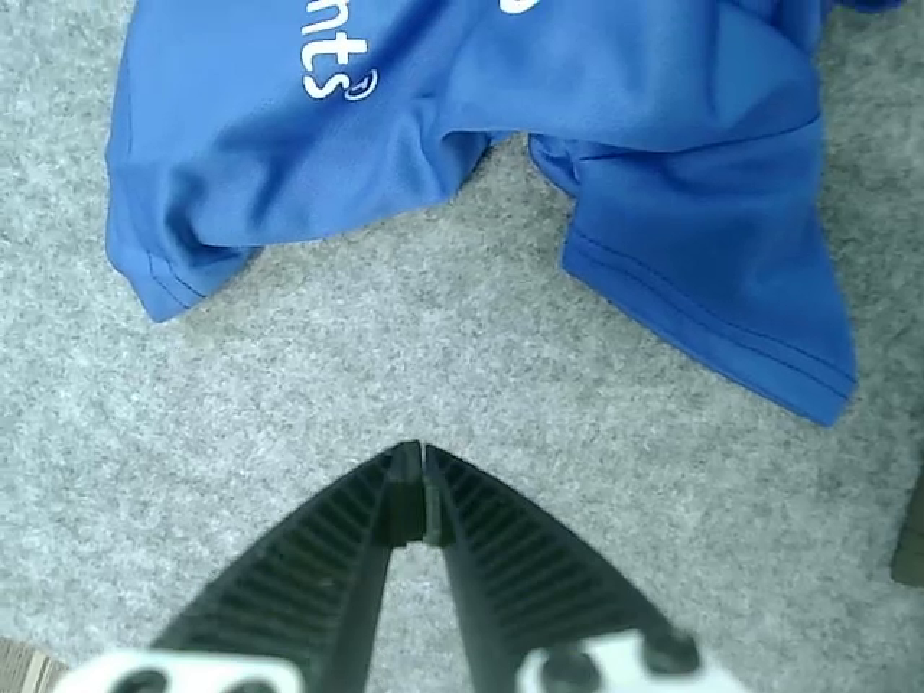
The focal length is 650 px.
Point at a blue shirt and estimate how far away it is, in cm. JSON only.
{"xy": [477, 101], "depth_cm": 16.6}
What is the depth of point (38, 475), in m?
0.248
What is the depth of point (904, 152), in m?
0.197
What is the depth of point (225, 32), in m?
0.184
